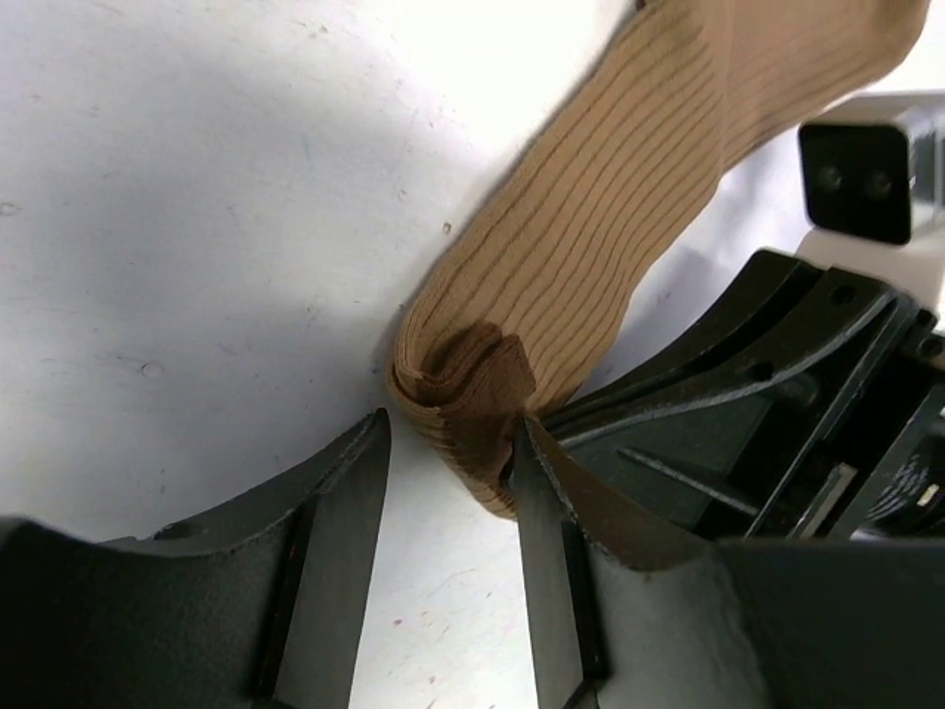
What's the depth of the sock in this frame?
Answer: 167 mm
Left of the end effector or right of it, where's the sock?
Answer: right
